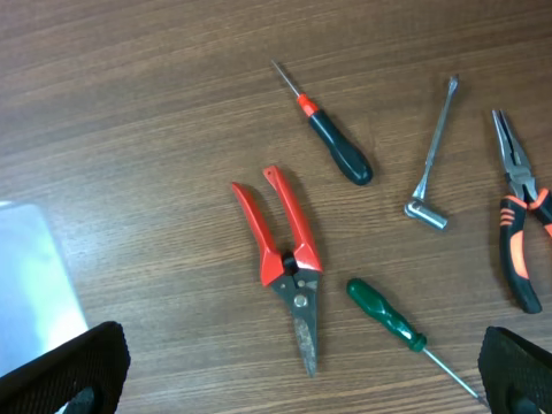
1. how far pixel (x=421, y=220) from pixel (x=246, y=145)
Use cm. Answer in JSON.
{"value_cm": 16.7}
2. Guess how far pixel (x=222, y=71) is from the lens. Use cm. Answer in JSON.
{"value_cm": 36.7}
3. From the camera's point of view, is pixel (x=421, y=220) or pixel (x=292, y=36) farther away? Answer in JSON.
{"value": "pixel (x=292, y=36)"}
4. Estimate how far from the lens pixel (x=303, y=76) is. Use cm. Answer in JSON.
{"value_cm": 35.0}
